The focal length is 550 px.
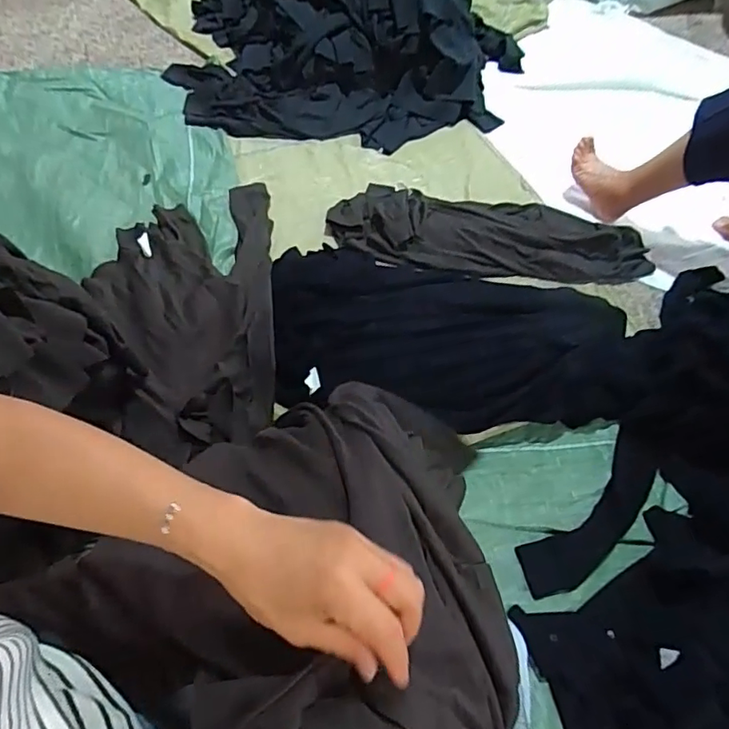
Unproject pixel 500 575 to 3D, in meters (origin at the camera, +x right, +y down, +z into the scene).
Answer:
(0.213, 0.330, 0.853)

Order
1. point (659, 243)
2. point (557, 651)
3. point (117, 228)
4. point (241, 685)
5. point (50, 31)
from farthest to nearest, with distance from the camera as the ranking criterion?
point (50, 31) > point (659, 243) > point (117, 228) > point (557, 651) > point (241, 685)

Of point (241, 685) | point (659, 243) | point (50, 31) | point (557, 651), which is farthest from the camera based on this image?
point (50, 31)

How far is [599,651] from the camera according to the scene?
776 mm

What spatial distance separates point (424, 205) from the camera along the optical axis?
49.95 inches

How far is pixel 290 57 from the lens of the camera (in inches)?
56.27

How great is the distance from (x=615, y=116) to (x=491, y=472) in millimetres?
1198

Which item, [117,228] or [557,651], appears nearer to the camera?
[557,651]

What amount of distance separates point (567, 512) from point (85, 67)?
1.581 metres

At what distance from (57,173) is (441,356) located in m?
0.981

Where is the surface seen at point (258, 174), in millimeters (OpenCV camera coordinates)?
(-257, -460, 1322)

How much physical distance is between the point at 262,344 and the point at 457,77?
3.179ft

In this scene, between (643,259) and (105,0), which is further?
(105,0)

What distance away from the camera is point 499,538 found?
878mm

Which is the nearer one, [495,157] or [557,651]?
[557,651]

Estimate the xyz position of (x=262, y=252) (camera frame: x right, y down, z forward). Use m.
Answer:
(-0.216, -0.238, 1.155)

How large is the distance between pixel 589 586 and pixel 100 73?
1.621m

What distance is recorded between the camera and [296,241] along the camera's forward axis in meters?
1.200

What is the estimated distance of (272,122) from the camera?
1396 millimetres

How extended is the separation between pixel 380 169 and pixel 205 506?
3.809 ft

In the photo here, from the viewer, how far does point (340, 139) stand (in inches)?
55.07

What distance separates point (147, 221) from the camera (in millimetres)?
1191

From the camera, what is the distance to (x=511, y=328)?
928 millimetres
